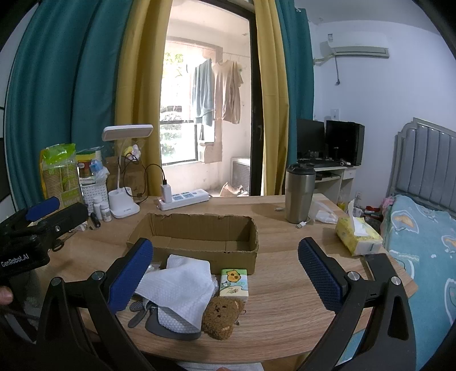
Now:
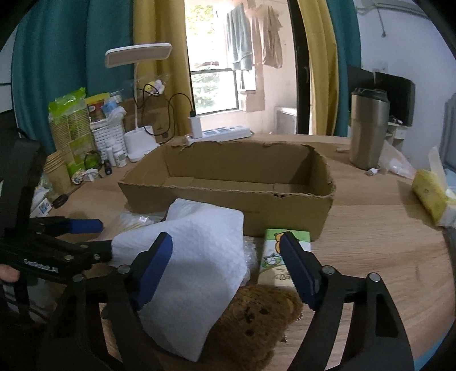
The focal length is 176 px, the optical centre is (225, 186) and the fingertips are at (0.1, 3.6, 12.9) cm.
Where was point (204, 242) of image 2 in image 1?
[192, 276]
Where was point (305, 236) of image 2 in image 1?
[244, 272]
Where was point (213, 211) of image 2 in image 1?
[194, 262]
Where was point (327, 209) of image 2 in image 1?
[254, 258]
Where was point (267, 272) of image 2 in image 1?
[223, 290]
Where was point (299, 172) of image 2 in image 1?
[242, 234]
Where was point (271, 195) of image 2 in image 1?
[222, 252]
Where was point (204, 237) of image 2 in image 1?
[192, 274]
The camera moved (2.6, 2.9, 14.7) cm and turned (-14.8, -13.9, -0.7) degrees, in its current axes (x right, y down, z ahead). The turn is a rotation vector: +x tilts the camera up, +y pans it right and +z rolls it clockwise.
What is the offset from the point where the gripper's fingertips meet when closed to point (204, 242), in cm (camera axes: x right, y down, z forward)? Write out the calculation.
Same point in image 1: (192, 276)
Lens distortion: too large to triangulate
Estimated depth ≈ 11.2 cm
Right of the camera ≈ -1.4 cm
Down from the camera ≈ 3.7 cm
Offset = (right, down, depth) − fingertips = (-1.4, 3.7, 11.2) − (0.1, 3.6, 12.9) = (-1.5, 0.1, -1.7) cm
Would the fingertips close on that exact spot? yes
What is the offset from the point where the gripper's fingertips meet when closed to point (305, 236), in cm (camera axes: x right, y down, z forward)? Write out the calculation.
Same point in image 1: (244, 272)
Lens distortion: too large to triangulate
Estimated depth ≈ 15.6 cm
Right of the camera ≈ 7.9 cm
Down from the camera ≈ 4.9 cm
Offset = (right, down, depth) − fingertips = (7.9, 4.9, 15.6) − (0.1, 3.6, 12.9) = (7.8, 1.3, 2.7) cm
Would the fingertips close on that exact spot? no
